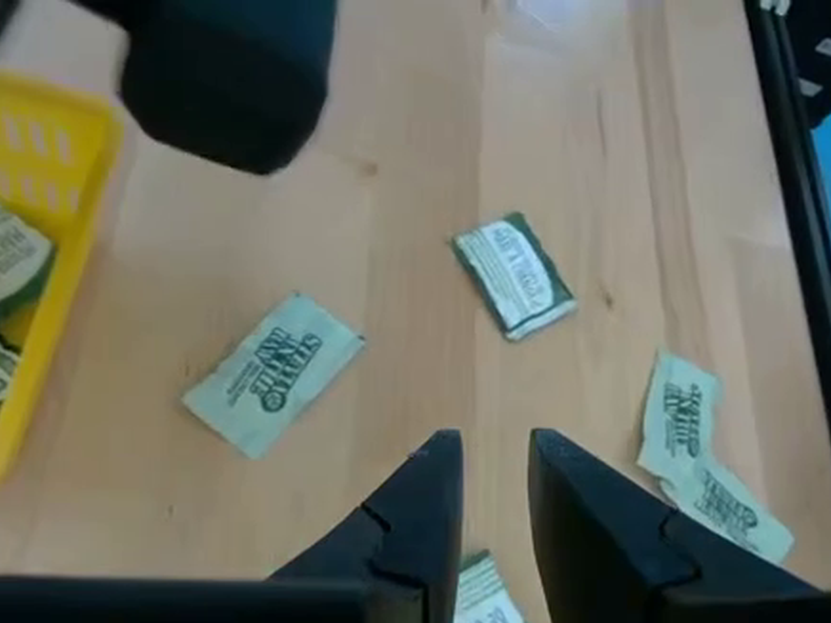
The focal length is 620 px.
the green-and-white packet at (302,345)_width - 3 cm.
